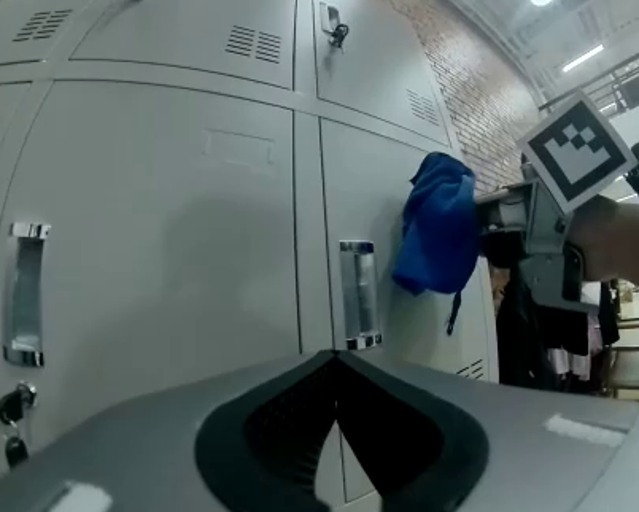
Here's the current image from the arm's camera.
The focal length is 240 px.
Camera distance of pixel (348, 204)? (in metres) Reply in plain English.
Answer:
Pixel (348, 204) sits 0.247 m from the camera.
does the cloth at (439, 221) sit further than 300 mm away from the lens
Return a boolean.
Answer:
False
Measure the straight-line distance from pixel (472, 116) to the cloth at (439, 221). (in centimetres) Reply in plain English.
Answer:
Measured in 3D, the distance from pixel (472, 116) to the cloth at (439, 221) is 257.3 cm.
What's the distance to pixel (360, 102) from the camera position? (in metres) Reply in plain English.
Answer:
Relative to the camera, pixel (360, 102) sits at a depth of 0.289 m.
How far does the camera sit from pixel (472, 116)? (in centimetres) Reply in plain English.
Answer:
Along the camera's viewing axis, pixel (472, 116) is 188.1 cm out.
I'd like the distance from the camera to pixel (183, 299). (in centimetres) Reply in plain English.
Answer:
From the viewpoint of this photo, pixel (183, 299) is 16.9 cm away.
